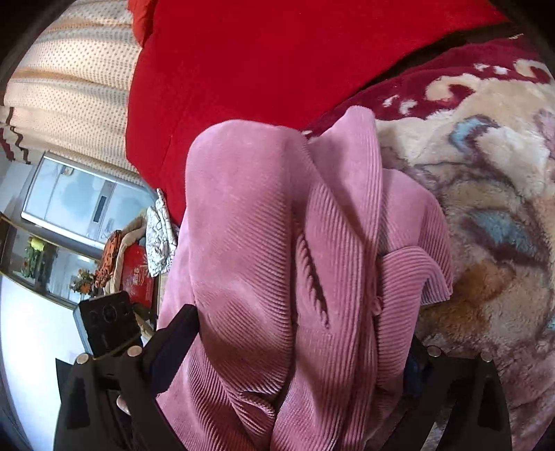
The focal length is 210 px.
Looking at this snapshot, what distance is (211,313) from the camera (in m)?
0.092

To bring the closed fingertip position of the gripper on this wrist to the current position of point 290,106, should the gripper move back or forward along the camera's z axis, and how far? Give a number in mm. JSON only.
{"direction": "forward", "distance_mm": 137}

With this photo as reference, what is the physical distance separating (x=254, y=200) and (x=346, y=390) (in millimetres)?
82

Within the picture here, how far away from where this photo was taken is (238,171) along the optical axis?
89 mm

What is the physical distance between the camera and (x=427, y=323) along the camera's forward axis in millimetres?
81

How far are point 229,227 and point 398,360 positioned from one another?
0.290 feet

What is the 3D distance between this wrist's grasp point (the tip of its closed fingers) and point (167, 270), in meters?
0.883

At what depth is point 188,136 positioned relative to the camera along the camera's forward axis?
0.442 meters

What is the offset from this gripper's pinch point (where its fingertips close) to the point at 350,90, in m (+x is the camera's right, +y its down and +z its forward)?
(0.084, -0.228, 0.074)

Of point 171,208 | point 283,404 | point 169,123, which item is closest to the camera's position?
point 283,404

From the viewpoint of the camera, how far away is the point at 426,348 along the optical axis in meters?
0.065

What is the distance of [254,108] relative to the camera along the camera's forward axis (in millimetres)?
302

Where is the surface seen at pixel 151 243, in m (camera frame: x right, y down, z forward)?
(-0.563, -0.005, 0.797)

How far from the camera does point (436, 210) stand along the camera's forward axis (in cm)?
7.8

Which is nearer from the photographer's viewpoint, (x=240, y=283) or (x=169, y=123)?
(x=240, y=283)

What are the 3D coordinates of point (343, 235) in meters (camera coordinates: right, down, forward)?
(0.022, -0.003, 0.075)

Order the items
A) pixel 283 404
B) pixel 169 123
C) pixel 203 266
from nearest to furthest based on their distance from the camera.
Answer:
pixel 283 404, pixel 203 266, pixel 169 123

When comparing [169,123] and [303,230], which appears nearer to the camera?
[303,230]

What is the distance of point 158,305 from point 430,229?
1.030m

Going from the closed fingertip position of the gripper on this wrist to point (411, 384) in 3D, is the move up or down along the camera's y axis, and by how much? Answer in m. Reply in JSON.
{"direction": "down", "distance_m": 0.018}

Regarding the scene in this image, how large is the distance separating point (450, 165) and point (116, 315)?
0.346 metres

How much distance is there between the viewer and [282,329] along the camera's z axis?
7.9 cm

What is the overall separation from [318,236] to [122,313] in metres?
0.264

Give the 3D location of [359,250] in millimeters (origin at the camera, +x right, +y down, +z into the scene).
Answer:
(28, 2, 72)

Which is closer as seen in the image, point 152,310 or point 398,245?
point 398,245

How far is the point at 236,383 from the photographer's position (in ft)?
0.252

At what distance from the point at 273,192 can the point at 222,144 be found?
41mm
